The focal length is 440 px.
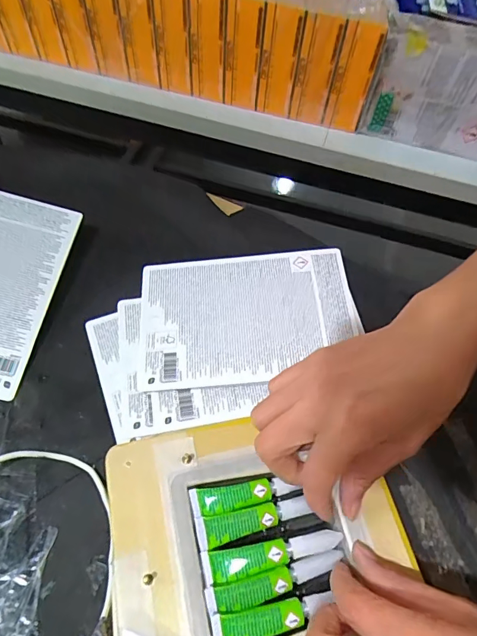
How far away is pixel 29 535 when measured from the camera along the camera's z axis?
27.9 centimetres

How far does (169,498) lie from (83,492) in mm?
70

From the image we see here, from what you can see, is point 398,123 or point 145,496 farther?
point 398,123

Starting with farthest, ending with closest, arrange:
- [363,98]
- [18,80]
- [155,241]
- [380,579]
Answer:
[18,80] > [363,98] > [155,241] > [380,579]

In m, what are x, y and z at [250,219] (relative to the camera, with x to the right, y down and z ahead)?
(0.012, -0.100, 0.447)

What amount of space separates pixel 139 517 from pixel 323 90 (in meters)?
0.448

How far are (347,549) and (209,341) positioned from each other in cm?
16.7

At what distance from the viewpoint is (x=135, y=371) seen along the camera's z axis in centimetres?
33.2

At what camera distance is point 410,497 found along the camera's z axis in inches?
12.12

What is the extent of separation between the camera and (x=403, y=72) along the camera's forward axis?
434 millimetres

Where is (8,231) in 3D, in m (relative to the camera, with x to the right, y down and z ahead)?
(-0.192, -0.072, 0.364)

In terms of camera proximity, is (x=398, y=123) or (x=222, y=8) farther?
(x=398, y=123)

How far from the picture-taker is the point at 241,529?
0.256 m

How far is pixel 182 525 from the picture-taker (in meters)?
0.257

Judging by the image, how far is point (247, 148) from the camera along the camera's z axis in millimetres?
518

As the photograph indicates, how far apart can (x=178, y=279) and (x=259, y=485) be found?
0.179 meters

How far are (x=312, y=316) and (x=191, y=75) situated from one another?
33.1 centimetres

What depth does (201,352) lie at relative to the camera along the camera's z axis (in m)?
0.335

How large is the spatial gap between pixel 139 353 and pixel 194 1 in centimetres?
35.0

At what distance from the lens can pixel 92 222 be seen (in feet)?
1.344

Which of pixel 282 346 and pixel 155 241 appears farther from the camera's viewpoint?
pixel 155 241

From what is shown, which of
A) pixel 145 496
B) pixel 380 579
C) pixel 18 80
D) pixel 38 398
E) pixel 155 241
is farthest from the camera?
pixel 18 80

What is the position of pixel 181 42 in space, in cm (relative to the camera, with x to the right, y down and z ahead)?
(-6.1, -29.4, 46.7)
